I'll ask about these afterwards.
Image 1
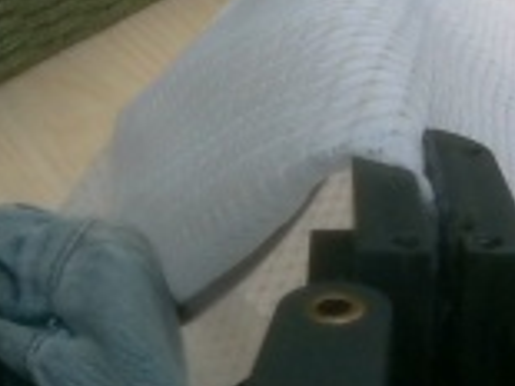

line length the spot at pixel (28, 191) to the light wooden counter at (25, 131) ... 33 millimetres
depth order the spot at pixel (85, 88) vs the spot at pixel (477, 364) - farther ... the spot at pixel (85, 88)
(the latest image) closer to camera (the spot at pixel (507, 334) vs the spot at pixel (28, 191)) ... the spot at pixel (507, 334)
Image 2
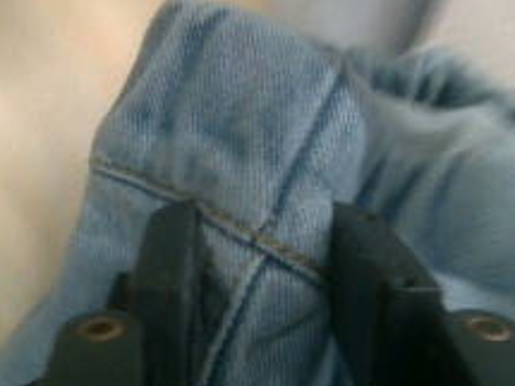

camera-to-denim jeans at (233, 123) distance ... 109 millimetres
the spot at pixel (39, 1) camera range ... 190 millimetres
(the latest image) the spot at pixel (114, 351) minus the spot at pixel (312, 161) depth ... -43 millimetres
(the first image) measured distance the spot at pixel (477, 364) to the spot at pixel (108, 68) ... 288 millimetres
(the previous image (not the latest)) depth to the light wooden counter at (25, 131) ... 316 millimetres
